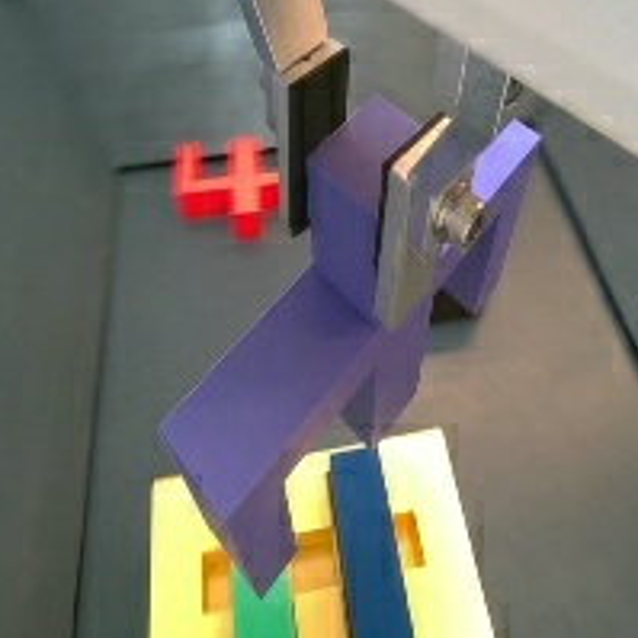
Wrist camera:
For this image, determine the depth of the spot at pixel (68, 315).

Relative to the camera, the spot at pixel (68, 315) sits at a depth of 483 millimetres.

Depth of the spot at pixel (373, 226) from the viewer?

The distance between the lens and the spot at pixel (373, 226) is 145 millimetres.

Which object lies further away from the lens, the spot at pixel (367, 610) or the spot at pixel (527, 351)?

Between the spot at pixel (367, 610) and the spot at pixel (527, 351), the more distant from the lens is the spot at pixel (527, 351).

